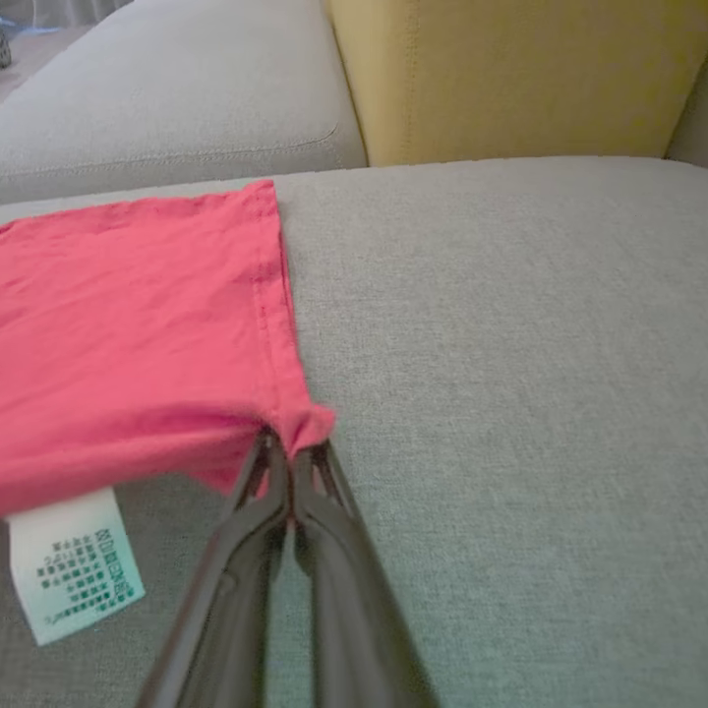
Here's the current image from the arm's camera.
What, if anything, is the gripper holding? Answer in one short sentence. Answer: The gripper is pinching the corner of a pinkish-red piece of fabric.
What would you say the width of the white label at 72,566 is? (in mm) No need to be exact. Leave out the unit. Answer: 41
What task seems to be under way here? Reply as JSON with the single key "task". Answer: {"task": "handling a piece of fabric, possibly folding or straightening it"}
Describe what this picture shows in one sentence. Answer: A dark two-fingered gripper holds the corner of a pinkish-red cloth with a white care label, on a grey upholstered surface with a yellow cushioned block behind it.
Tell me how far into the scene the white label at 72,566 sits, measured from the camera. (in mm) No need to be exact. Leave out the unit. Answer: 168
